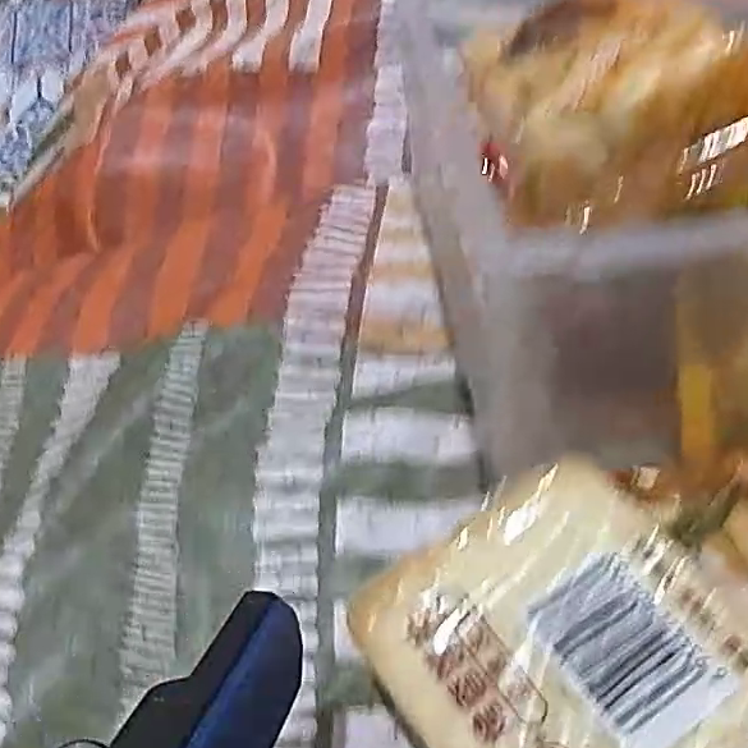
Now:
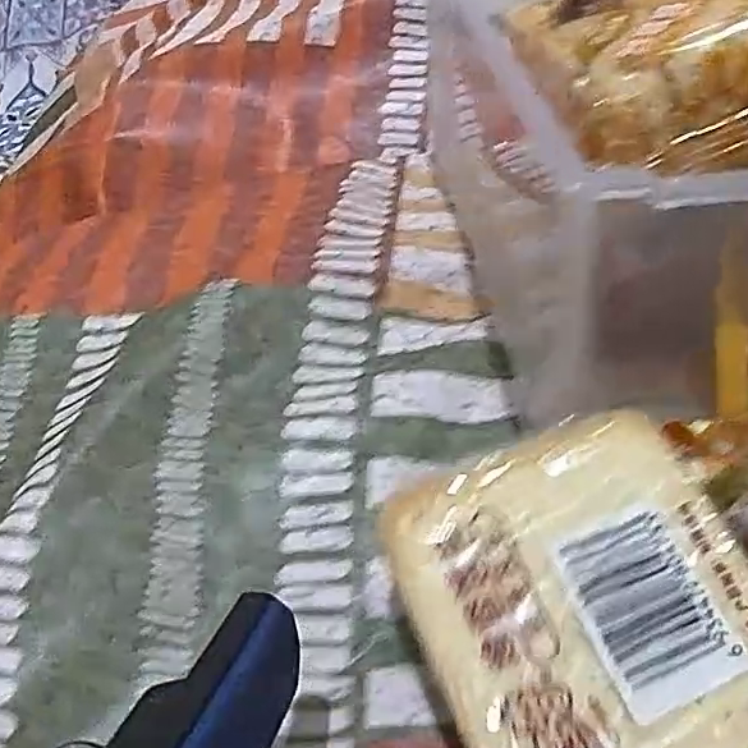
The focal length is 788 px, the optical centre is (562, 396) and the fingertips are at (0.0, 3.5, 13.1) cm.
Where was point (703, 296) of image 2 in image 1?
[665, 334]
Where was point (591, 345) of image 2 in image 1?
[552, 387]
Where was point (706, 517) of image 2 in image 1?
[665, 547]
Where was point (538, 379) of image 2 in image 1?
[503, 418]
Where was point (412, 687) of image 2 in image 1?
[384, 728]
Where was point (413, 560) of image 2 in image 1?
[386, 646]
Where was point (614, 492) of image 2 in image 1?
[570, 542]
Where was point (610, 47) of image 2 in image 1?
[550, 92]
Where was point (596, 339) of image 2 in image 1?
[558, 380]
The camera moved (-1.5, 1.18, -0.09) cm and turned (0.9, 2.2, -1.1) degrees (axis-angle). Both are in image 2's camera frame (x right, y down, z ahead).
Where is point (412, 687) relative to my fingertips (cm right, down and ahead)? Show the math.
In image 1: (384, 728)
Lens distortion: too large to triangulate
Depth by eye ≈ 14.3 cm
Right of the camera ≈ -2.9 cm
Down from the camera ≈ 5.6 cm
From the fingertips = (right, down, depth) - fingertips = (-2.9, 5.6, 14.3) - (0.0, 3.5, 13.1) = (-2.9, 2.1, 1.2) cm
If I closed now, would that point be between the fingertips? no
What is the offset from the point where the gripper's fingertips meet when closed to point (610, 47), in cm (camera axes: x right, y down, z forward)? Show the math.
In image 1: (550, 92)
Lens distortion: noticeable, but triangulation still works here
Corrected for the turn = (550, 92) rotated by (-0.9, -2.2, 1.1) degrees = (526, 105)
Parallax in x = 526 - 610 = -84 px
Pixels from centre = 526 - 562 = -36 px
Depth = (focal length * move right - pixels from centre * move ahead) / parallax = (788 * (-1.5) - (-36) * (-0.09)) / (-84) = (-1182 - 3.24) / (-84) = -1185.24 / (-84) = 14.1 cm
Right of the camera ≈ 0.9 cm
Down from the camera ≈ -6.7 cm
From the fingertips = (right, down, depth) - fingertips = (0.9, -6.7, 14.1) - (0.0, 3.5, 13.1) = (0.9, -10.2, 1.0) cm
If I closed now, would that point be between the fingertips? no
